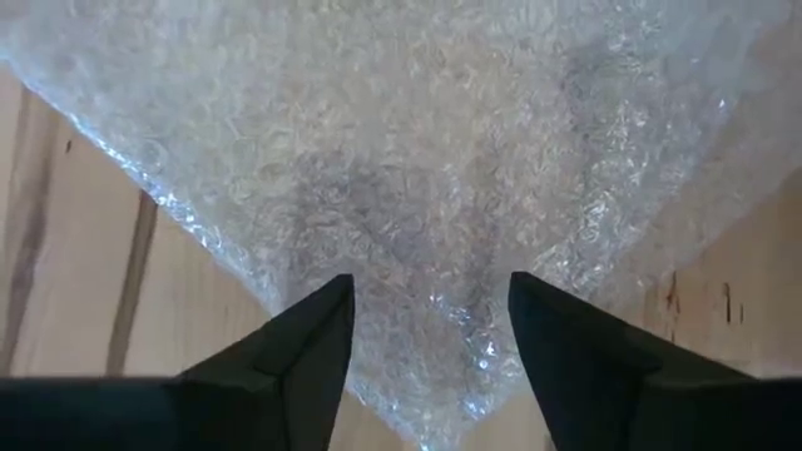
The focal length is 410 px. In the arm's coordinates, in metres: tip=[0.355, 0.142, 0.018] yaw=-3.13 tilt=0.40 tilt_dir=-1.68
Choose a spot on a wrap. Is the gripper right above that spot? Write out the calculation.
Wrap: pixel (430, 287)
Where the gripper would land: (429, 285)
Offset right in the image ≈ 0.001 m
Offset up in the image ≈ -0.001 m
Image right, in the arm's axes = (cos(yaw), sin(yaw)) = (cos(-3.13), sin(-3.13)) = (-1.000, -0.012)
Image up, in the arm's axes = (-sin(yaw), cos(yaw)) = (0.012, -1.000)
Move = offset right * image right + offset up * image up = 0.001 * (-1.000, -0.012) + (-0.001) * (0.012, -1.000) = (-0.001, 0.001) m
New position = tip + move = (0.355, 0.142) + (-0.001, 0.001) = (0.354, 0.143) m
Distance to move = sqrt((-0.001)^2 + 0.001^2) = 0.001 m
Lined up (within 0.02 m)? 0.001 < 0.02, so yes
